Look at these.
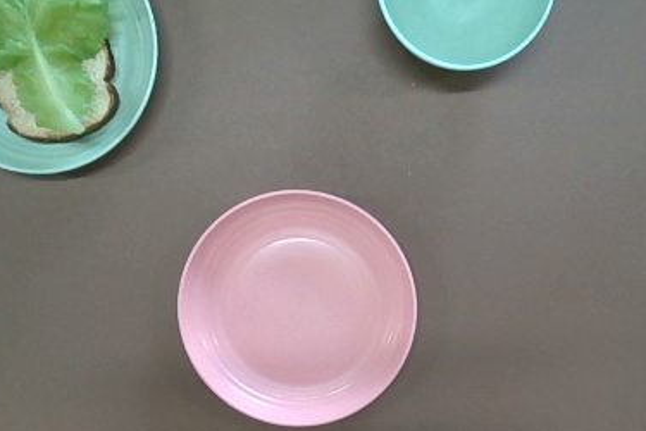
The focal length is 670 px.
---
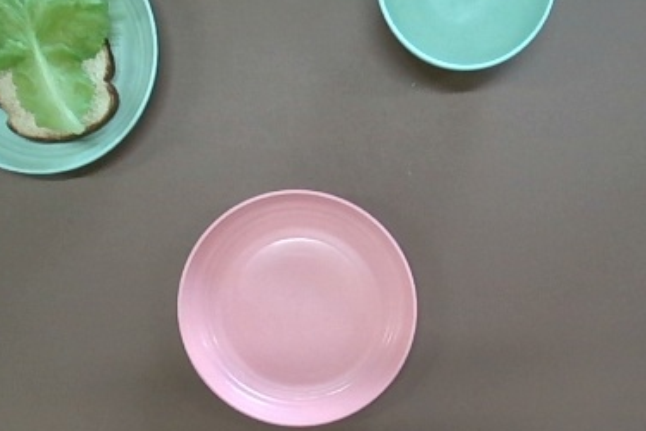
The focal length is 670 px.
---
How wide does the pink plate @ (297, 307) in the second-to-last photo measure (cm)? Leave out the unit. 19.8
